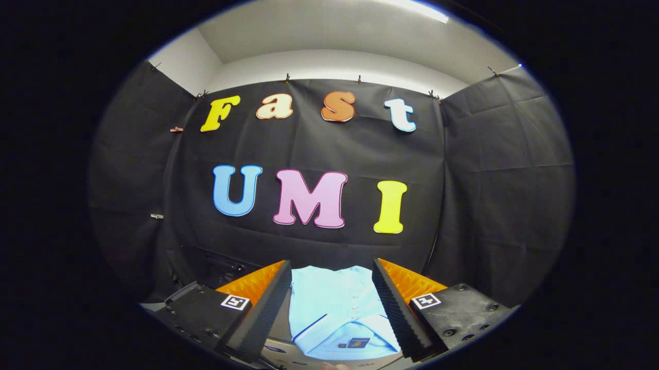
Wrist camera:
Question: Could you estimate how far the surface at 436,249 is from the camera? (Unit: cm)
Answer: Close to 78 centimetres.

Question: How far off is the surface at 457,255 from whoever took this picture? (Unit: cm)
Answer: Estimated at 64 centimetres.

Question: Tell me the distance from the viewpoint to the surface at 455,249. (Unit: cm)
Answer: About 66 centimetres from the camera.

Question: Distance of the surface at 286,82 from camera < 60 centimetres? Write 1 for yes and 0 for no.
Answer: 0

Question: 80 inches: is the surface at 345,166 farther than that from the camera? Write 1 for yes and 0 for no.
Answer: 0

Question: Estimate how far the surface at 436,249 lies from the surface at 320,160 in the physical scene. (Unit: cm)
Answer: The distance is about 87 centimetres.

